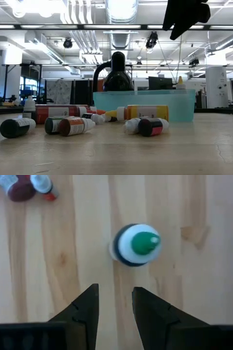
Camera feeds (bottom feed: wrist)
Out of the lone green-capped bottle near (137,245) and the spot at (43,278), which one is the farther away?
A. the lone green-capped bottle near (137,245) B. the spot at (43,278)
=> B
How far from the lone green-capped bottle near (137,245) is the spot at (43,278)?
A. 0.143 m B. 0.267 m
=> A
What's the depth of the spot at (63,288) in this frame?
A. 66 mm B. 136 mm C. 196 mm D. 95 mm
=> C
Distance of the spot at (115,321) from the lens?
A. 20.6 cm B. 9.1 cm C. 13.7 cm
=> A
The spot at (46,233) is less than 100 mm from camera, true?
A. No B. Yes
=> A
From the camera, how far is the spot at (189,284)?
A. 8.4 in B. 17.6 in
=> A
